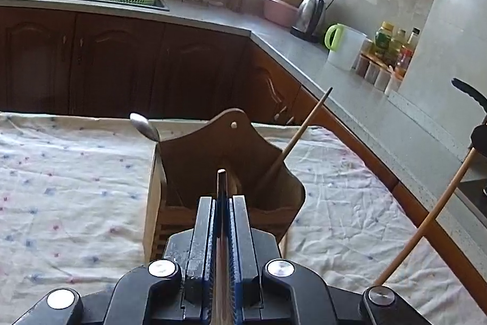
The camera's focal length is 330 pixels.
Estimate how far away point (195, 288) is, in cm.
7.3
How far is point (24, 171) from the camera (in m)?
0.403
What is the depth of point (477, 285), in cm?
38.8
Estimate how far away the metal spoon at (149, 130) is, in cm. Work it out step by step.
Real size ~ 3.7 cm
Edge pixels: (131, 114), (160, 140)
Apparent size = sqrt((160 - 131)**2 + (140 - 114)**2) = 39 px
Depth = focal length * real size / apparent size = 330 * 3.7 / 39 = 31.3 cm
